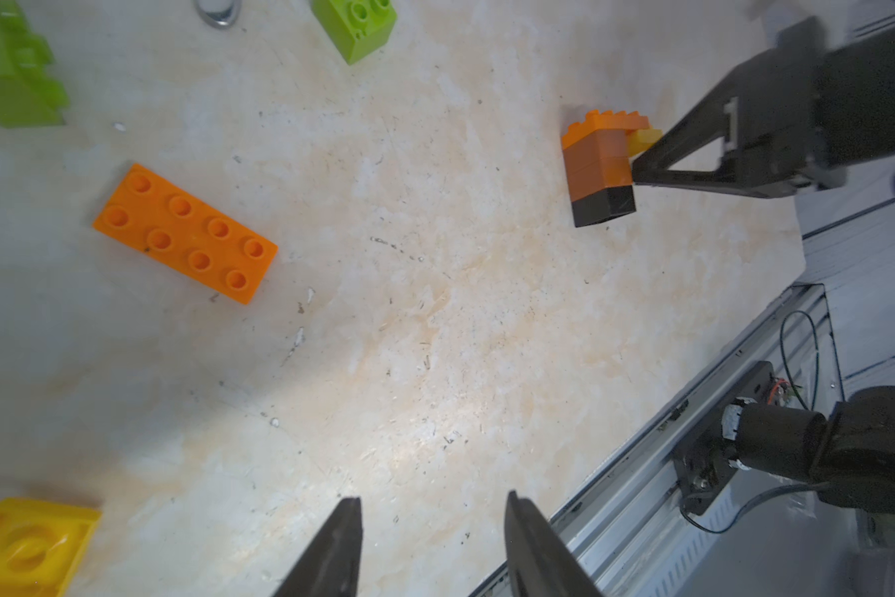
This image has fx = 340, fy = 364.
Prompt: How much approach distance remains between the fingertips and the long orange brick? Answer in a sentence.
Response: Moving straight along its axis, the tool tip reaches the level of the long orange brick after 0.085m.

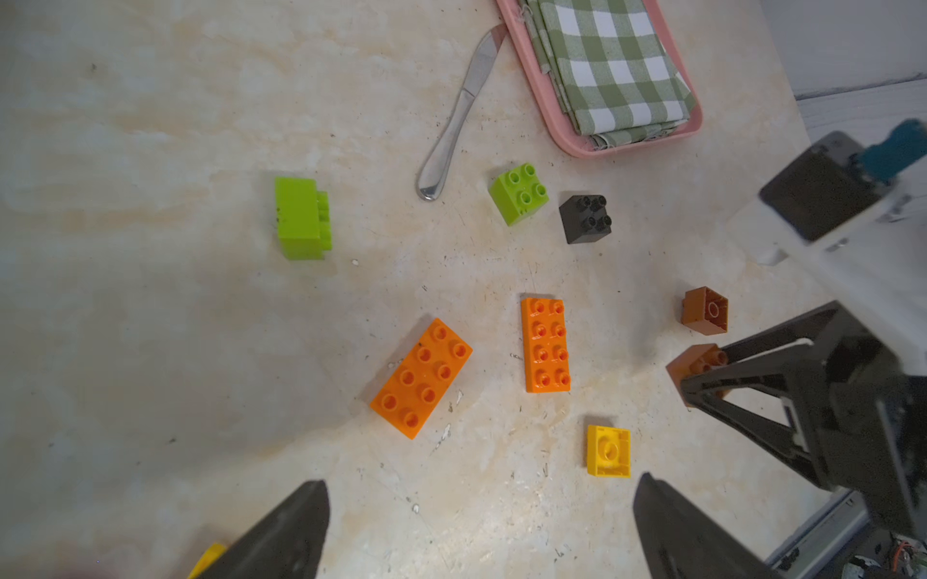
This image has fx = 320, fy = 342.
Prompt: How much approach distance remains between the fingertips and the yellow brick @ (609, 451)? Answer in a sentence.
Response: Moving straight along its axis, the tool tip reaches the level of the yellow brick @ (609, 451) after 0.103m.

